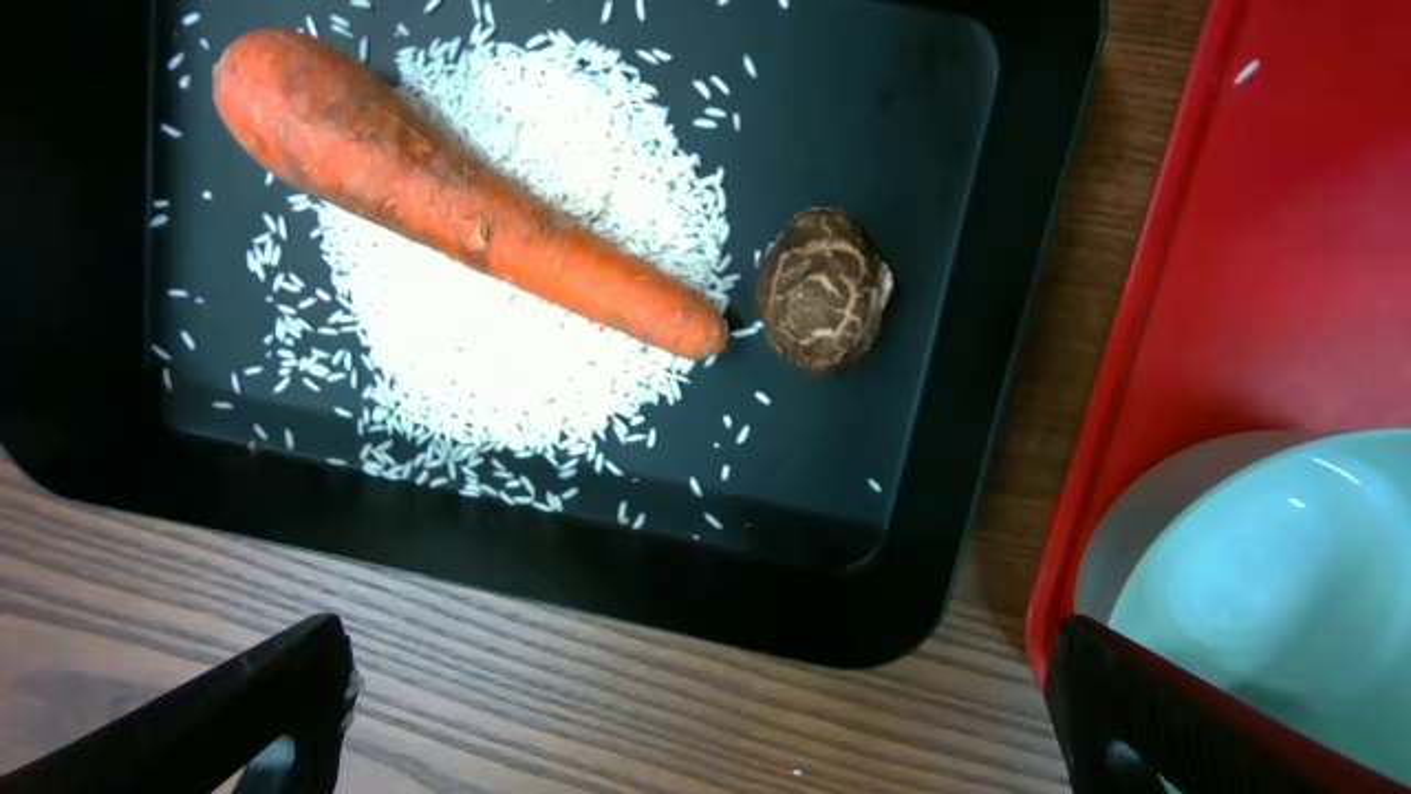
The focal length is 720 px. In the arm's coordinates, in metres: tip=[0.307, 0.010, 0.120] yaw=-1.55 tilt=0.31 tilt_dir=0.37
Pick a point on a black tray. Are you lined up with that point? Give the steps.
Black tray: pixel (913, 102)
Going straight down, the gripper lands at: (747, 441)
Error right in the image ≈ 0.044 m
Error up in the image ≈ 0.098 m
Image right, in the arm's axes = (cos(yaw), sin(yaw)) = (cos(-1.55), sin(-1.55)) = (0.021, -1.000)
Image up, in the arm's axes = (-sin(yaw), cos(yaw)) = (1.000, 0.021)
Move = error right × image right + error up × image up = 0.044 × (0.021, -1.000) + 0.098 × (1.000, 0.021) = (0.099, -0.042) m
Goal = tip + move = (0.307, 0.010) + (0.099, -0.042) = (0.406, -0.032) m
Distance to move = √(0.099² + (-0.042)²) = 0.108 m
Lined up (within 0.02 m)? 0.108 ≥ 0.02, so no
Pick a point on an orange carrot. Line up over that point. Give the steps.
Orange carrot: pixel (316, 117)
Going straight down, the gripper lands at: (747, 441)
Error right in the image ≈ -0.106 m
Error up in the image ≈ 0.086 m
Image right, in the arm's axes = (cos(yaw), sin(yaw)) = (cos(-1.55), sin(-1.55)) = (0.021, -1.000)
Image up, in the arm's axes = (-sin(yaw), cos(yaw)) = (1.000, 0.021)
Move = error right × image right + error up × image up = -0.106 × (0.021, -1.000) + 0.086 × (1.000, 0.021) = (0.084, 0.108) m
Goal = tip + move = (0.307, 0.010) + (0.084, 0.108) = (0.391, 0.118) m
Distance to move = √(0.084² + 0.108²) = 0.137 m
Lined up before moving (within 0.02 m)? 0.137 ≥ 0.02, so no
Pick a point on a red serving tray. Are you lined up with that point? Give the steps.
Red serving tray: pixel (1262, 327)
Going straight down, the gripper lands at: (747, 441)
Error right in the image ≈ 0.145 m
Error up in the image ≈ 0.038 m
Image right, in the arm's axes = (cos(yaw), sin(yaw)) = (cos(-1.55), sin(-1.55)) = (0.021, -1.000)
Image up, in the arm's axes = (-sin(yaw), cos(yaw)) = (1.000, 0.021)
Move = error right × image right + error up × image up = 0.145 × (0.021, -1.000) + 0.038 × (1.000, 0.021) = (0.041, -0.144) m
Goal = tip + move = (0.307, 0.010) + (0.041, -0.144) = (0.348, -0.134) m
Distance to move = √(0.041² + (-0.144)²) = 0.150 m
Lined up (within 0.02 m)? 0.150 ≥ 0.02, so no
